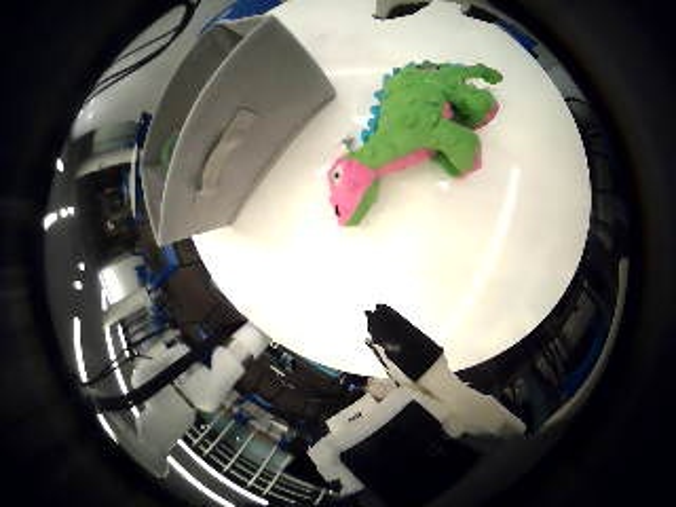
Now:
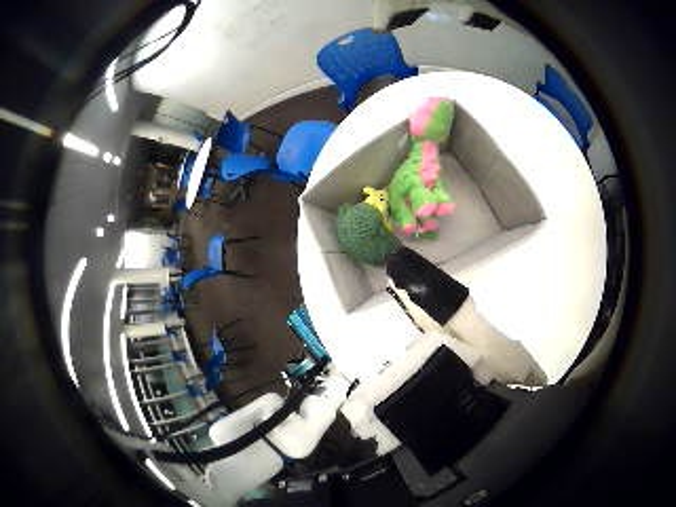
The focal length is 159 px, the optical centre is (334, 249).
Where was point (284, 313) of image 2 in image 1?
hidden
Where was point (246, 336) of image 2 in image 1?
[229, 320]
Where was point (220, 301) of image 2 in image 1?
[197, 296]
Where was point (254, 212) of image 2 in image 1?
hidden
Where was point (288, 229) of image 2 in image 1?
hidden
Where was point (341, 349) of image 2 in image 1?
[235, 294]
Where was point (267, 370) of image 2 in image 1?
hidden
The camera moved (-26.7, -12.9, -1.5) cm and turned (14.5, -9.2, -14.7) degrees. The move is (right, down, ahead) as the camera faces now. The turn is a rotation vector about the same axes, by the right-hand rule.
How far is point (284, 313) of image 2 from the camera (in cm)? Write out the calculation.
Same point in image 1: hidden, so can't triangulate
Depth by eye ≈ 171.9 cm
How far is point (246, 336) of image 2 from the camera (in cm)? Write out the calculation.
Same point in image 1: (229, 320)
Lens distortion: too large to triangulate
Depth by eye ≈ 211.8 cm
